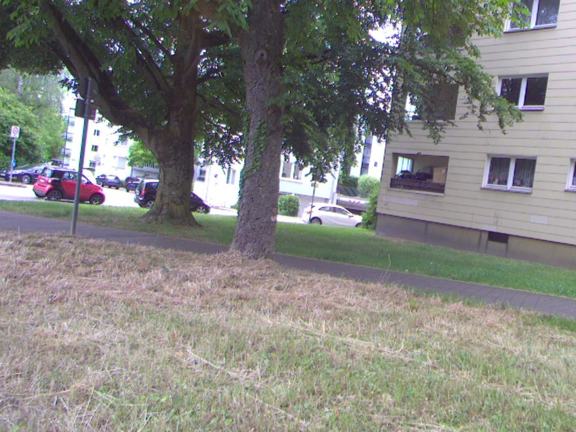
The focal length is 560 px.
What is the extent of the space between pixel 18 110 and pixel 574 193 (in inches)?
1632

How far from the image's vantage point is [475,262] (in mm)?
14973

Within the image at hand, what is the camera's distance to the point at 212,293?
644cm

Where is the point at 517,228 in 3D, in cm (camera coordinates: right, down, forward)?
(752, 39, 1734)

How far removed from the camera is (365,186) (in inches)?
2034

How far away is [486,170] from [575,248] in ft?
13.7

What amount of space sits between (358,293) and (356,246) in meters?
9.60

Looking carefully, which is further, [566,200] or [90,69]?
[566,200]

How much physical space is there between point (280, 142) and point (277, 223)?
1.12 meters

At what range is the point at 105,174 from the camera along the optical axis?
80.7 metres

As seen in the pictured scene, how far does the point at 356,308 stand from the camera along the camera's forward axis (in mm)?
5933

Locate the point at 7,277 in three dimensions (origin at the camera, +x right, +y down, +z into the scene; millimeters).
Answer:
(-2763, 599, 6188)

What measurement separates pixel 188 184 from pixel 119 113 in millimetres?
2470

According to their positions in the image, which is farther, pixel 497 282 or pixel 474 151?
pixel 474 151

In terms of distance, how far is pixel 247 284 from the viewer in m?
6.91

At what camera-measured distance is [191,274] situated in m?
7.35

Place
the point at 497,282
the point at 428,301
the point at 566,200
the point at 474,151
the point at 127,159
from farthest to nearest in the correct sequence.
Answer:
1. the point at 127,159
2. the point at 474,151
3. the point at 566,200
4. the point at 497,282
5. the point at 428,301

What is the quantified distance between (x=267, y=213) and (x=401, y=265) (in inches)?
189

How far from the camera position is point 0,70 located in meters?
18.6

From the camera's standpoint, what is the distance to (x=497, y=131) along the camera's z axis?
59.8 ft

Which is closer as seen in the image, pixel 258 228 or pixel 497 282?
pixel 258 228

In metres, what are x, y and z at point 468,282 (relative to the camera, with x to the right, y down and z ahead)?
(3.60, 1.27, 10.74)

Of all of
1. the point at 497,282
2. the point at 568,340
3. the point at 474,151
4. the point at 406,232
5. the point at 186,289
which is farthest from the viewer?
the point at 406,232
